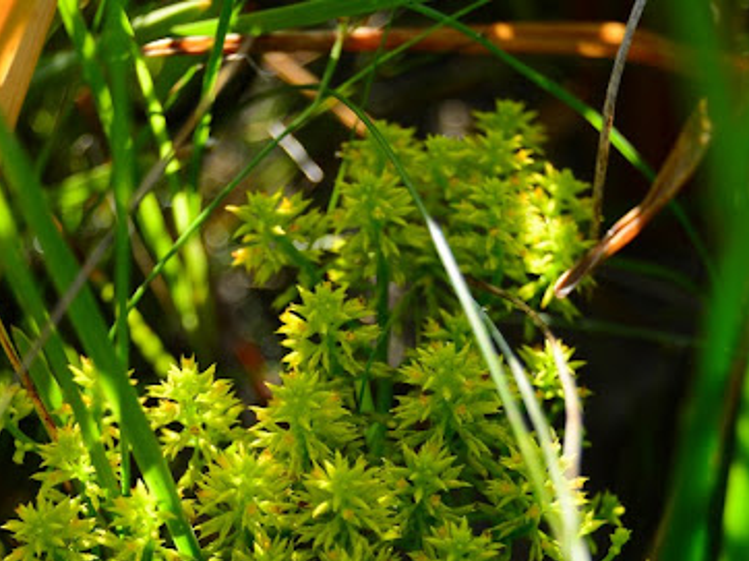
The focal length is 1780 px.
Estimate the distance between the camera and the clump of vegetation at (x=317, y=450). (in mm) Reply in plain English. The clump of vegetation at (x=317, y=450) sits 251 mm from the camera.
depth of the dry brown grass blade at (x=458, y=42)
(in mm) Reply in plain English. Relative to the camera, the dry brown grass blade at (x=458, y=42) sits at a depth of 330 mm.
